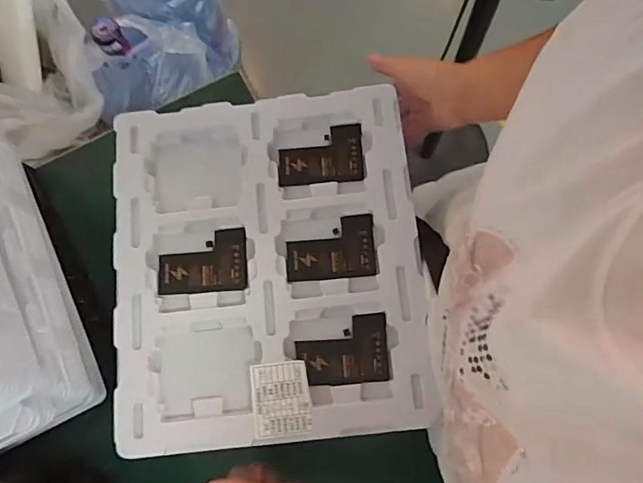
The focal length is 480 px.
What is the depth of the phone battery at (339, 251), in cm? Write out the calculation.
Endpoints: (286, 248), (375, 248)
Actual size: about 8.2 cm
Apparent size = 375 - 286 = 89 px
Distance from the camera = focal length * actual size / apparent size = 480 * 8.2 / 89 = 44.2 cm
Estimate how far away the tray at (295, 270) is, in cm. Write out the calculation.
Endpoints: (274, 97), (274, 444)
Actual size: about 32.0 cm
Apparent size = 444 - 97 = 347 px
Distance from the camera = focal length * actual size / apparent size = 480 * 32.0 / 347 = 44.3 cm
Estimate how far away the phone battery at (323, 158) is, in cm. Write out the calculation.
Endpoints: (278, 155), (363, 155)
Actual size: about 8.2 cm
Apparent size = 363 - 278 = 85 px
Distance from the camera = focal length * actual size / apparent size = 480 * 8.2 / 85 = 46.3 cm
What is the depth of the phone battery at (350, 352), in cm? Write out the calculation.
Endpoints: (294, 349), (388, 349)
Actual size: about 8.3 cm
Apparent size = 388 - 294 = 94 px
Distance from the camera = focal length * actual size / apparent size = 480 * 8.3 / 94 = 42.4 cm
